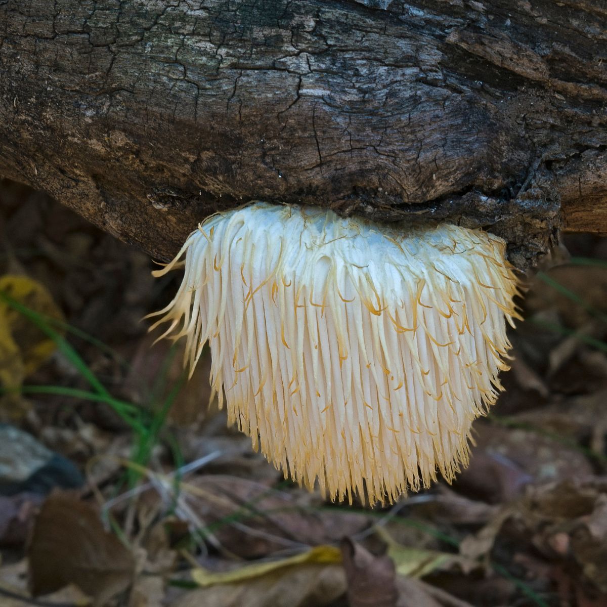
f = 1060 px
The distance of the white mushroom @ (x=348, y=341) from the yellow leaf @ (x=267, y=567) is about 189 mm.
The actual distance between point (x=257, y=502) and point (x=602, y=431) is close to 223 mm.
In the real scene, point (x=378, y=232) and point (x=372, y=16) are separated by 78 mm, point to point.
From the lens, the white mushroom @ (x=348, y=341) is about 380 mm away.
